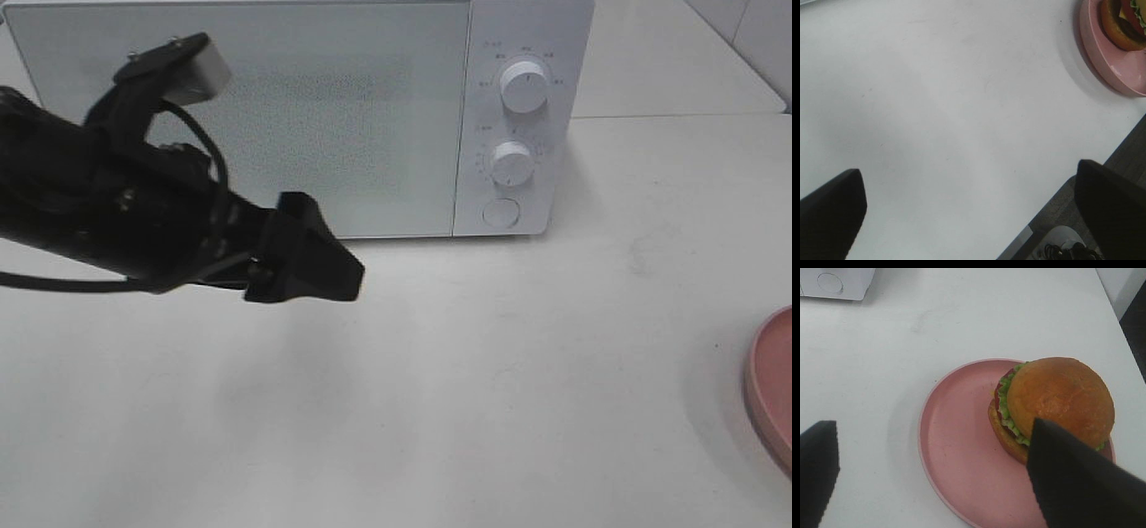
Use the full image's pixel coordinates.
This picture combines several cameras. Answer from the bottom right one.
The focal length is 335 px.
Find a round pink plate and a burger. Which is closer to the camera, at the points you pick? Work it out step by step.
Round pink plate: at (954, 458), depth ~ 36.7 cm
Burger: at (1052, 404), depth ~ 30.3 cm
Compare the depths: 30.3 < 36.7
Answer: burger
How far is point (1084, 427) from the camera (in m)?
0.298
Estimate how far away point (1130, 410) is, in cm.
42.7
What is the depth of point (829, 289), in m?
0.509
